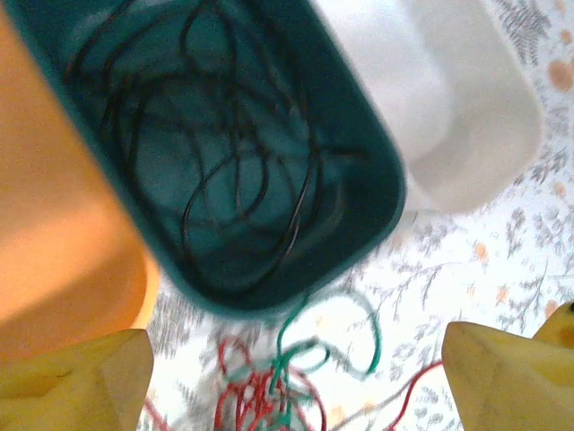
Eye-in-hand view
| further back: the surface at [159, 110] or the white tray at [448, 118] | the white tray at [448, 118] |
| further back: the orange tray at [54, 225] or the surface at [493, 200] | the surface at [493, 200] |
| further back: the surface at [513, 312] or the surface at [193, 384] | the surface at [513, 312] |
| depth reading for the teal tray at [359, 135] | 24.5 cm |
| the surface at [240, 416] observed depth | 23.8 cm |
